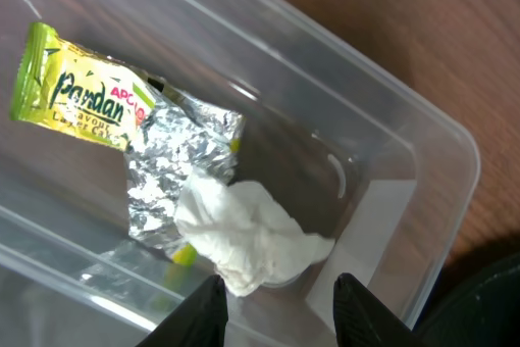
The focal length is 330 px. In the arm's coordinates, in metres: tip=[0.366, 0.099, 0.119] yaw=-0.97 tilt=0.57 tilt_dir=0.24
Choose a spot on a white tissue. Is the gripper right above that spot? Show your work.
White tissue: pixel (276, 248)
Spot straight below the gripper: (237, 238)
Offset right in the picture ≈ 0.019 m
Offset up in the picture ≈ -0.002 m
Picture right, in the arm's axes = (cos(yaw), sin(yaw)) = (cos(-0.97), sin(-0.97)) = (0.565, -0.825)
Picture up, in the arm's axes = (-sin(yaw), cos(yaw)) = (0.825, 0.565)
Move = offset right × picture right + offset up × picture up = 0.019 × (0.565, -0.825) + (-0.002) × (0.825, 0.565) = (0.009, -0.017) m
New position = tip + move = (0.366, 0.099) + (0.009, -0.017) = (0.375, 0.082) m
Distance to move = √(0.009² + (-0.017)²) = 0.019 m
Lined up (within 0.02 m)? 0.019 < 0.02, so yes
